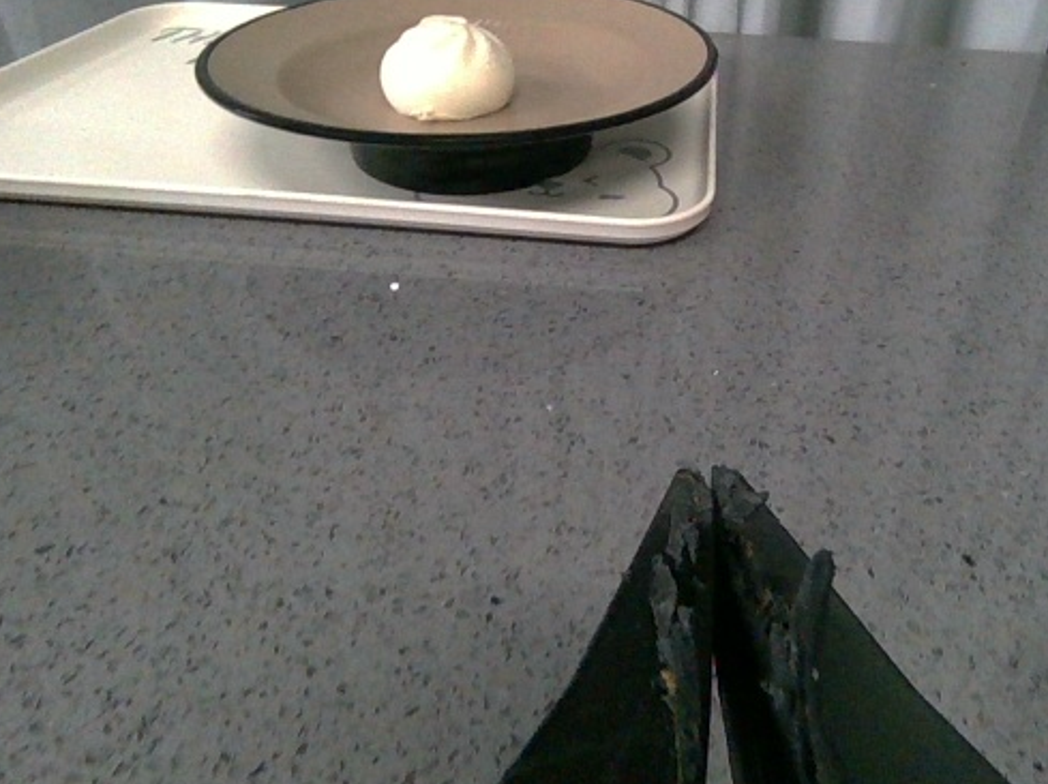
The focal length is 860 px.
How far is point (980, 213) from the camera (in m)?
0.376
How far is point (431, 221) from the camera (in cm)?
33.4
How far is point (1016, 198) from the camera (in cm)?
39.1
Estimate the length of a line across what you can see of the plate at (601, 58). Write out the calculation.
Actual size ≈ 19.5 cm
Edge pixels: (204, 87), (699, 87)
Size in the image = 699 − 204 = 495 px
